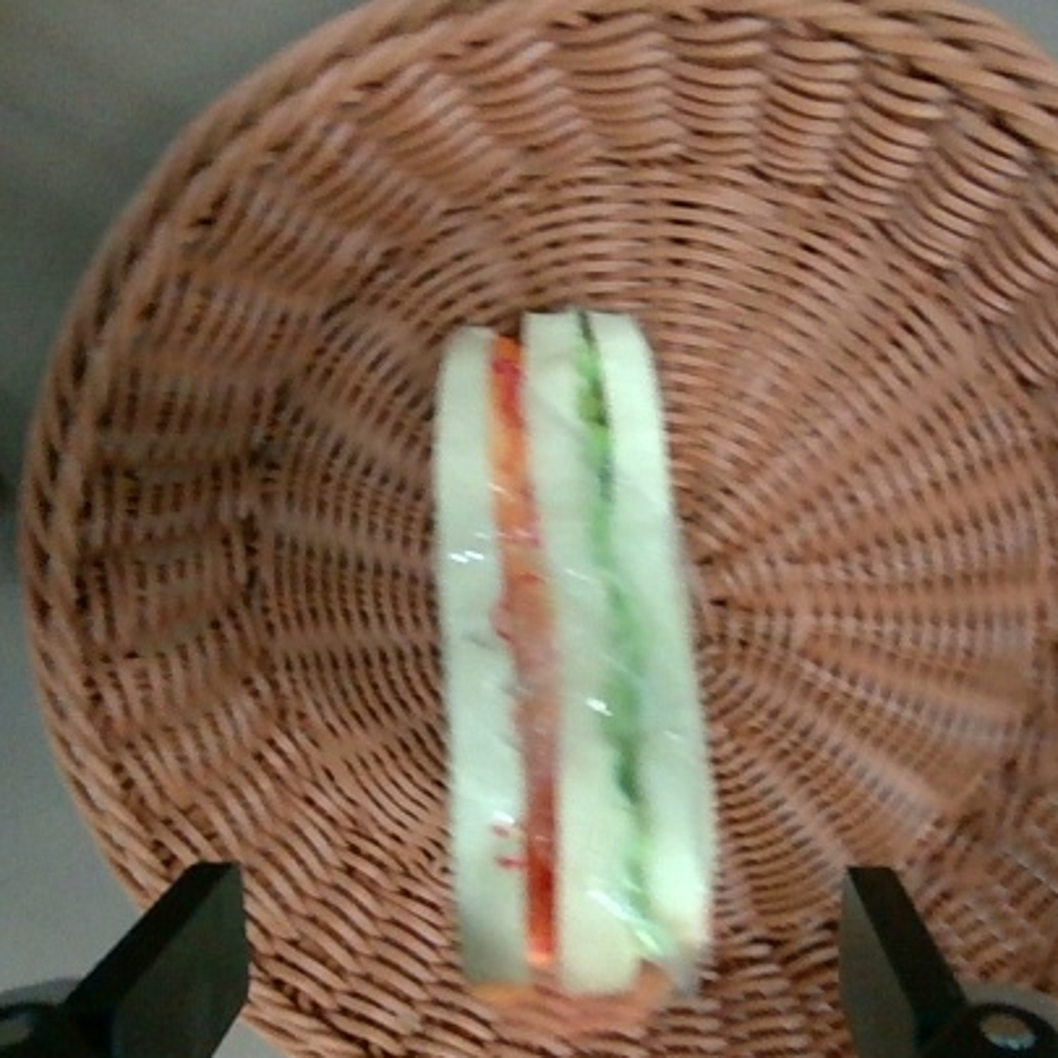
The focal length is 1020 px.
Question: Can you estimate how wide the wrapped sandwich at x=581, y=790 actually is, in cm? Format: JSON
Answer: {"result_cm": 5.1}

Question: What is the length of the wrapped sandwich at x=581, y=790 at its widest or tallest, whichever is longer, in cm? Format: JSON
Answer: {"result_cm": 15.1}

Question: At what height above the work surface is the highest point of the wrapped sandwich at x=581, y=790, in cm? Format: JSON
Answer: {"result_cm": 10.4}

